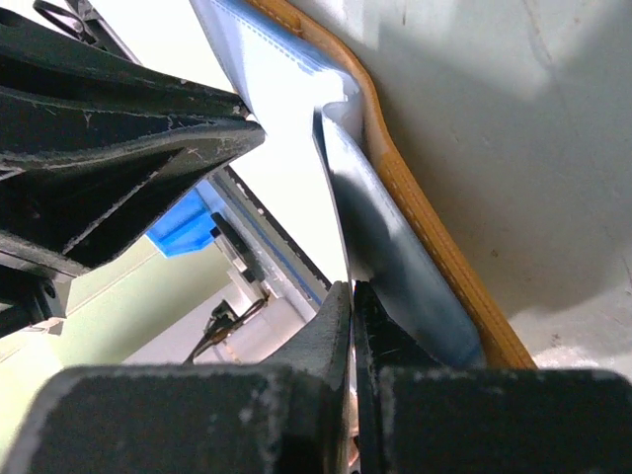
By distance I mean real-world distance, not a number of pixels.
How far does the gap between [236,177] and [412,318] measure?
257mm

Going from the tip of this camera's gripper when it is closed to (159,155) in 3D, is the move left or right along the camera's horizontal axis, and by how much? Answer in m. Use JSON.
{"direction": "left", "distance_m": 0.063}

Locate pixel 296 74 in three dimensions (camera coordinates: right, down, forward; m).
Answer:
(-0.005, -0.041, 0.108)

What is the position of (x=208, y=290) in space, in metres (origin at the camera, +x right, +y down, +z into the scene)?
(-0.509, 0.259, 2.097)

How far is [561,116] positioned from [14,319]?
156 millimetres

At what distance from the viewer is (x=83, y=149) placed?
0.110 m

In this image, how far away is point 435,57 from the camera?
0.074 m

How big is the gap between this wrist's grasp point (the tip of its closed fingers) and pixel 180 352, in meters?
1.972

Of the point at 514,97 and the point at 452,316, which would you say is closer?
the point at 514,97

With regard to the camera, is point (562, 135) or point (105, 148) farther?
point (105, 148)

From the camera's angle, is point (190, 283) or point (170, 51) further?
point (190, 283)

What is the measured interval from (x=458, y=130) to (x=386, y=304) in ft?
0.188

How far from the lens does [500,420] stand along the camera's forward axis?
0.101 feet

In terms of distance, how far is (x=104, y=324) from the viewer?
1815mm

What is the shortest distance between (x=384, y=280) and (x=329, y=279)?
176 mm

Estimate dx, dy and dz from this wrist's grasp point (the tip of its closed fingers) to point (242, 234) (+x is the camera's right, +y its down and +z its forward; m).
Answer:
(-0.108, -0.021, 0.415)

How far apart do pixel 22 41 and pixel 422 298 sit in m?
0.119

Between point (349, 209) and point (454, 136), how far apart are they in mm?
35

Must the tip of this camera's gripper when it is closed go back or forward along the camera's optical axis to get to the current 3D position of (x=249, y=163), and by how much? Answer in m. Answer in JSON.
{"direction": "forward", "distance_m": 0.115}

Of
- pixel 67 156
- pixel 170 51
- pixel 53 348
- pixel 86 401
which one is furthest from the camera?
pixel 53 348

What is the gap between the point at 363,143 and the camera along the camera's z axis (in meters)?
0.098

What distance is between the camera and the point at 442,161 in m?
0.091

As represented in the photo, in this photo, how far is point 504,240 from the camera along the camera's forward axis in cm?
9.0

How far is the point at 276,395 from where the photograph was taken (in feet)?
0.110

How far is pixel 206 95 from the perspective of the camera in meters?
0.154

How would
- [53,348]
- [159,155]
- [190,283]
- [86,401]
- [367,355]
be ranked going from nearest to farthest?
[86,401]
[367,355]
[159,155]
[53,348]
[190,283]

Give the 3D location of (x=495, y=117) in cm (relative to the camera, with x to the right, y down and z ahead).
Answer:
(3.1, -2.1, 7.0)
